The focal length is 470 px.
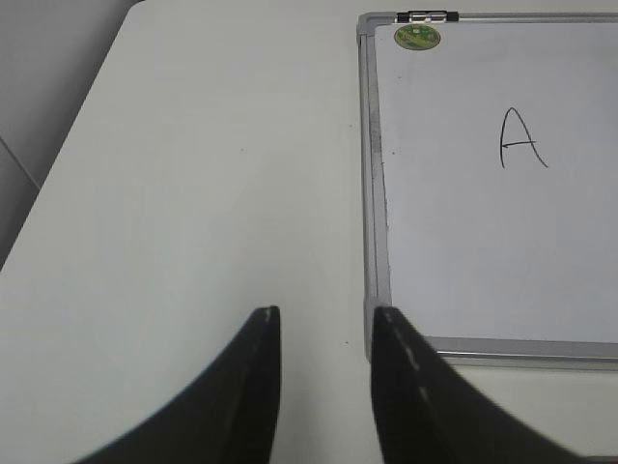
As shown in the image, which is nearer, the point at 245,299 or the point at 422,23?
the point at 245,299

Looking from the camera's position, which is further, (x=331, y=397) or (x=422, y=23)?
(x=422, y=23)

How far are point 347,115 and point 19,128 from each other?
0.31 m

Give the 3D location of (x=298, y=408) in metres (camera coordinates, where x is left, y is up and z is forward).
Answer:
(0.008, -0.119, 0.299)

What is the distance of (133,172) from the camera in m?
0.42

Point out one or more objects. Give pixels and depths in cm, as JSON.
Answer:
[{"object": "white table", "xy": [193, 193], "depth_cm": 40.9}]

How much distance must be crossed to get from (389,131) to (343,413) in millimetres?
258

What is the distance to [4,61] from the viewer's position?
42.6 centimetres

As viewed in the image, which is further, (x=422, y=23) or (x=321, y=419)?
(x=422, y=23)

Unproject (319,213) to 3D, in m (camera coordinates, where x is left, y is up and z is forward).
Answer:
(-0.006, 0.005, 0.397)

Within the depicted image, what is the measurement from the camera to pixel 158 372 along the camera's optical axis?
12.32 inches

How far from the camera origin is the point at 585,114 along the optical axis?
46.4 cm

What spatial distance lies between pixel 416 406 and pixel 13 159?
0.48 metres

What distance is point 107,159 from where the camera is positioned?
431mm

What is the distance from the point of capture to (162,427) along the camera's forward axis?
0.07 metres

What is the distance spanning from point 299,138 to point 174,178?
0.12 meters

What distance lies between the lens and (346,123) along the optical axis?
46.6cm

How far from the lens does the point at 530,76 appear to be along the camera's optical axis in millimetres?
502
